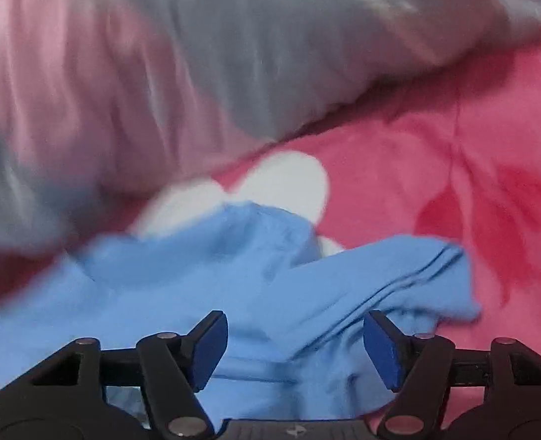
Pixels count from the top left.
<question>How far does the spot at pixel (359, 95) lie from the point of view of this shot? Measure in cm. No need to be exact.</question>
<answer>31 cm</answer>
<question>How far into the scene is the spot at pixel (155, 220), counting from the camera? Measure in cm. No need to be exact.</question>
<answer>34 cm</answer>
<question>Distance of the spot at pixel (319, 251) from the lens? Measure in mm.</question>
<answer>246 mm</answer>
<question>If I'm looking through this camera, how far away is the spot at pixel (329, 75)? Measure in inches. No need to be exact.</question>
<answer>11 in</answer>
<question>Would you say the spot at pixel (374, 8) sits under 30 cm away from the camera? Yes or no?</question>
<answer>Yes</answer>
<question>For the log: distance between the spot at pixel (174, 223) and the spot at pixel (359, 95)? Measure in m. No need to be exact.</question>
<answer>0.20 m</answer>
